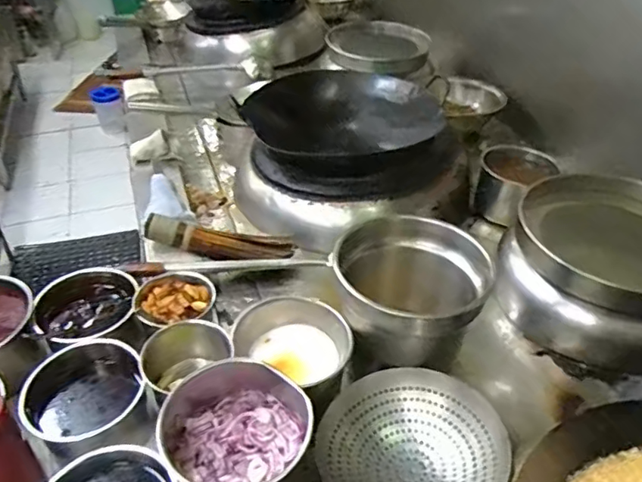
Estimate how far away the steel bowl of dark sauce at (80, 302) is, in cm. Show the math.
Opposite edges: (30, 321), (139, 321)
Physical size across the line of sight ≈ 17.5 cm
Size in pixels = 139 - 30 = 109 px
Focal length ≈ 540 px
Depth = focal length * physical size / size in pixels = 540 * 17.5 / 109 = 86.7 cm
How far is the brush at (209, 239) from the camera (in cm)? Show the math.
Opposite edges: (143, 228), (292, 255)
Physical size across the line of sight ≈ 29.0 cm
Size in pixels = sqrt((292 - 143)^2 + (255 - 228)^2) = 151 px
Depth = focal length * physical size / size in pixels = 540 * 29.0 / 151 = 103.7 cm
